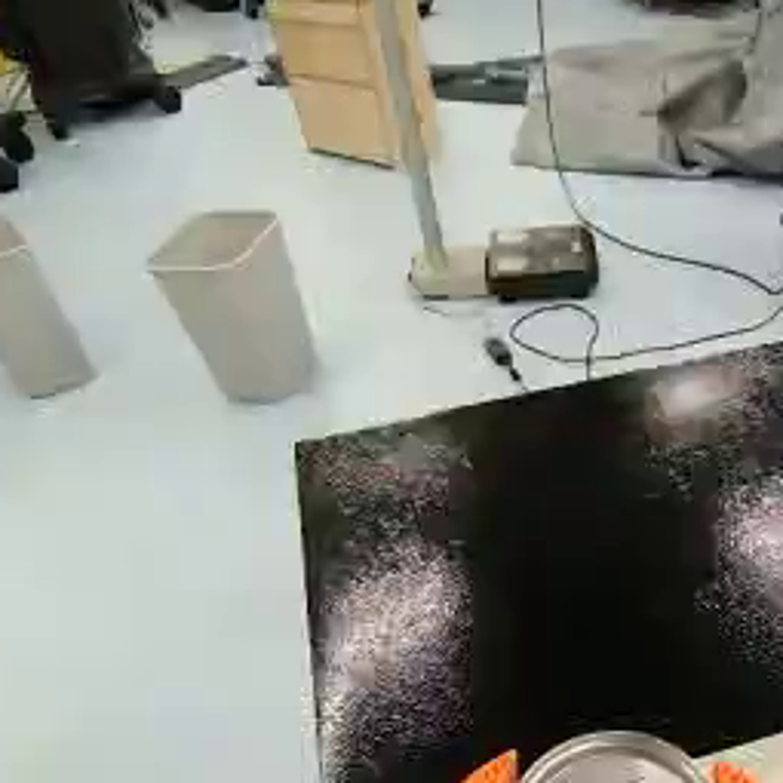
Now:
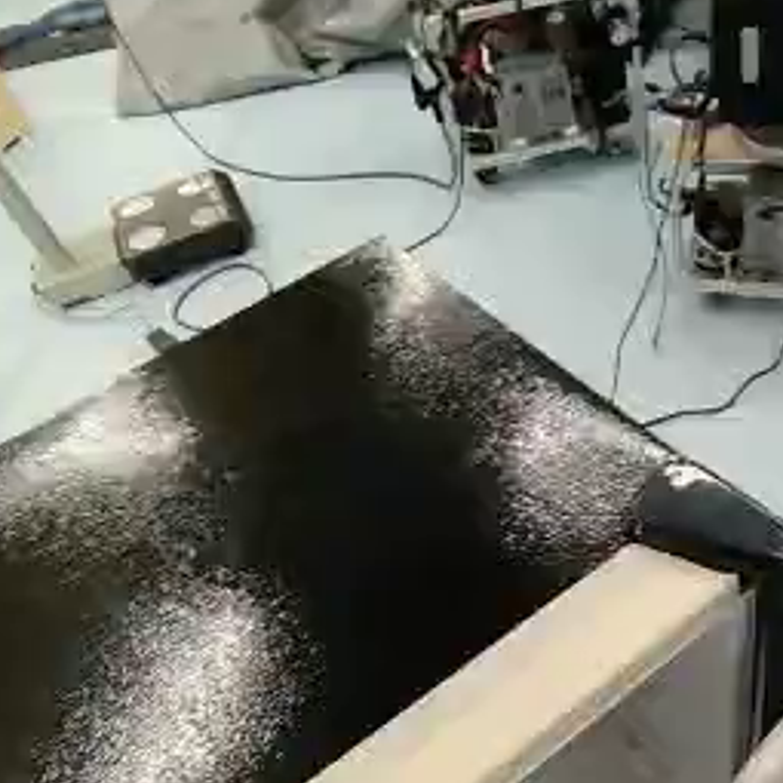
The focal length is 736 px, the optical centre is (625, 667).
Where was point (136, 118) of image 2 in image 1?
[526, 166]
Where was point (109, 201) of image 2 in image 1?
[489, 225]
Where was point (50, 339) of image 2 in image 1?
[407, 318]
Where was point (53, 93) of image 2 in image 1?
[465, 127]
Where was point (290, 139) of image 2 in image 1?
[649, 219]
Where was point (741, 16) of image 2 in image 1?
out of view
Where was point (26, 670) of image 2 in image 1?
[563, 561]
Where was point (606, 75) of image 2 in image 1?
out of view
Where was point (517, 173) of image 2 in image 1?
out of view
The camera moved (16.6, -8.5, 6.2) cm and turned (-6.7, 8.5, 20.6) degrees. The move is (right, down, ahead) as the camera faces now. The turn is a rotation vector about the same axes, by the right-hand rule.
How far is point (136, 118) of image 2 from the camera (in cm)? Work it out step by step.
In image 1: (526, 166)
Lens distortion: too large to triangulate
Estimated depth ~ 262.5 cm
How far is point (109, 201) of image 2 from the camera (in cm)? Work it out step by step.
In image 1: (489, 225)
Lens distortion: too large to triangulate
Estimated depth ~ 232.3 cm
